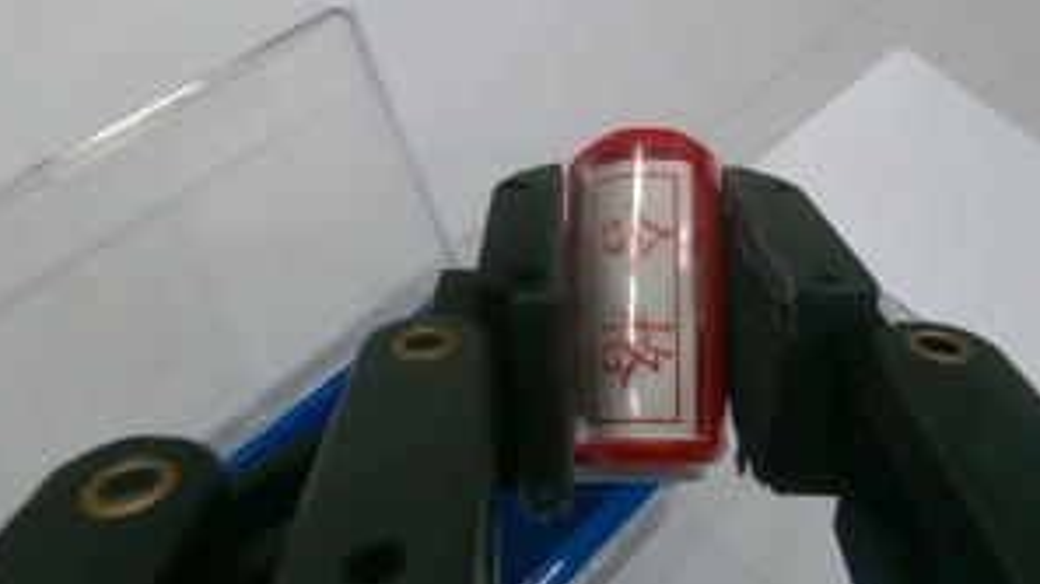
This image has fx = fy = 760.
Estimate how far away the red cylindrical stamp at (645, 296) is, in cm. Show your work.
Physical size ≈ 4.8 cm
Endpoints: (642, 130), (649, 466)
Size in pixels = √((649 - 642)² + (466 - 130)²) = 336 px
Distance = focal length · physical size / size in pixels = 760 · 4.8 / 336 = 10.9 cm
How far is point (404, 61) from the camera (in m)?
0.285
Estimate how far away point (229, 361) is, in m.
0.222
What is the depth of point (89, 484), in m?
0.061
